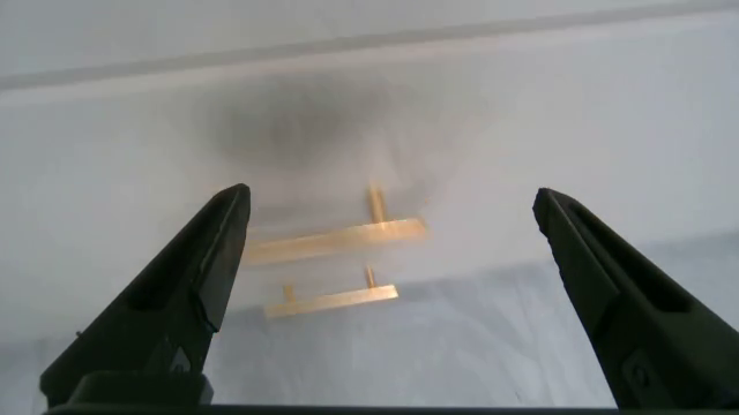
Under 82 cm from the camera, the spot at (382, 364)?
[1] Yes
[2] No
[1] Yes
What's the depth to the spot at (485, 362)?
[1] 42.5 cm
[2] 60.6 cm
[2] 60.6 cm
How much extra depth does the spot at (400, 399) have over the spot at (336, 279)?
[1] 96.1 cm
[2] 12.1 cm
[3] 24.2 cm
[4] 48.2 cm
[2] 12.1 cm
Distance of the spot at (557, 326) from the lens?
[1] 136.6 cm
[2] 62.6 cm
[2] 62.6 cm
Distance of the spot at (687, 274) from camera < 100 cm?
[1] No
[2] Yes
[2] Yes
How much is the distance from the spot at (400, 399) to the spot at (382, 364)?
[1] 1.3 cm
[2] 2.8 cm
[3] 5.7 cm
[3] 5.7 cm
